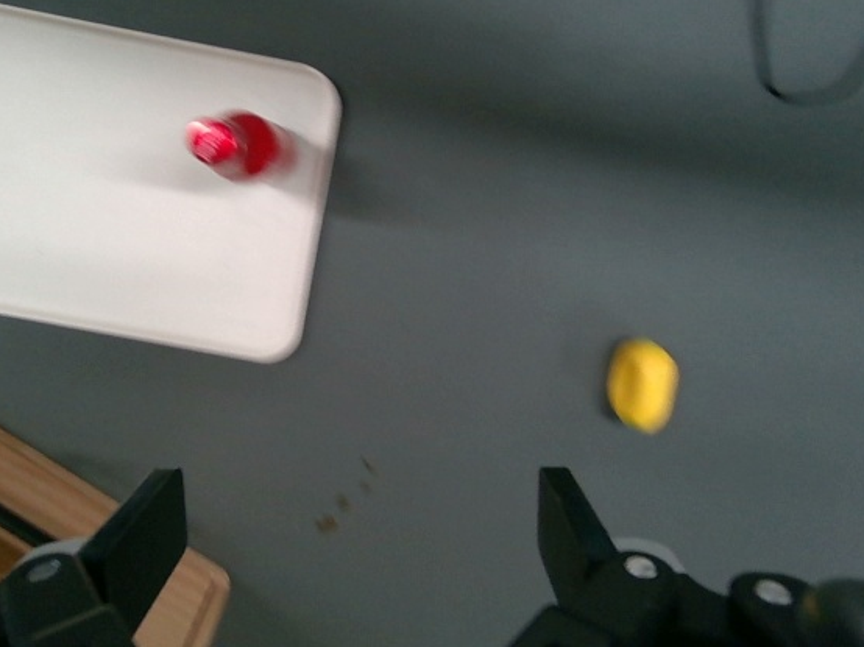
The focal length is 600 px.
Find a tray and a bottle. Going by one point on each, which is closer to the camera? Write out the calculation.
Tray: at (44, 197), depth ≈ 53.2 cm
Bottle: at (237, 145), depth ≈ 37.4 cm
Compare the depths: 37.4 < 53.2
Closer: bottle
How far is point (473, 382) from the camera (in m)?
0.576
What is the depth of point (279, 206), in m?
0.541
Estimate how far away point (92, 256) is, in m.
0.541
